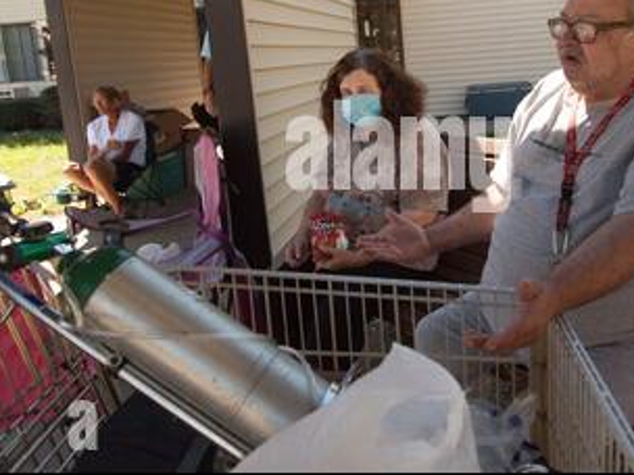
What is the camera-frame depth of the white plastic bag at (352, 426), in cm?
100.7
